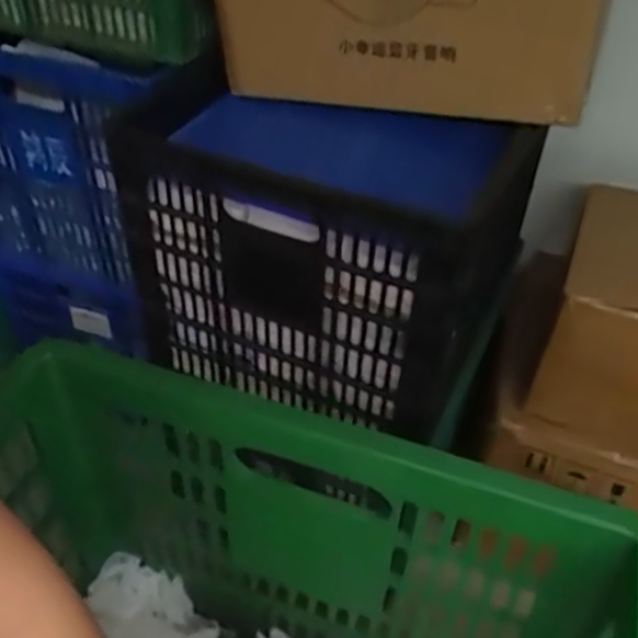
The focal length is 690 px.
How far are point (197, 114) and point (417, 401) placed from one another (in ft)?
1.676

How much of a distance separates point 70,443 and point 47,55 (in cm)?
65.4

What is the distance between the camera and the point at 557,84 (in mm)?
778

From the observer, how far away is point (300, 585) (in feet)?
1.994

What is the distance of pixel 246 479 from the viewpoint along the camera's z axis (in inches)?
21.45

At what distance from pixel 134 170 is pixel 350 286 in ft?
0.989

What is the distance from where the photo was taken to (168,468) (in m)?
0.585

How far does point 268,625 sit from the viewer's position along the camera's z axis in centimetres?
67.8

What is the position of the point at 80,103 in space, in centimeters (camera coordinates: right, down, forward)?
(-34.6, -31.2, 99.7)

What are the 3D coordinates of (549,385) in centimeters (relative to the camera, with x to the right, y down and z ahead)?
(32.8, 9.5, 98.1)

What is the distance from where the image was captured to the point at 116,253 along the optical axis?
1151 millimetres

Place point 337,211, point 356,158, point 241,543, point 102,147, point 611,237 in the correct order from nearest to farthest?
1. point 241,543
2. point 337,211
3. point 356,158
4. point 102,147
5. point 611,237

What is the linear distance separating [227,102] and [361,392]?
433 millimetres

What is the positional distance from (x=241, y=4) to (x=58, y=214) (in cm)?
45.1

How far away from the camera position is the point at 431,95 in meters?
0.886

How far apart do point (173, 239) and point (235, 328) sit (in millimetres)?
145

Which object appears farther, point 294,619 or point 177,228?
point 177,228

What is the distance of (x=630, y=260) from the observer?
1.164 meters

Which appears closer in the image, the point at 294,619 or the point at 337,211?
the point at 294,619

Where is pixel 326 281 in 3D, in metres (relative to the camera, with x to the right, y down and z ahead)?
(0.008, -0.044, 0.800)

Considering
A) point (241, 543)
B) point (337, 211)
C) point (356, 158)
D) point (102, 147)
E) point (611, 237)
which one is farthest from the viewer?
point (611, 237)

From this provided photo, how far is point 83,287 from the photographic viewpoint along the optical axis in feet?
4.111

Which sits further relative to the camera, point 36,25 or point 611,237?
point 611,237
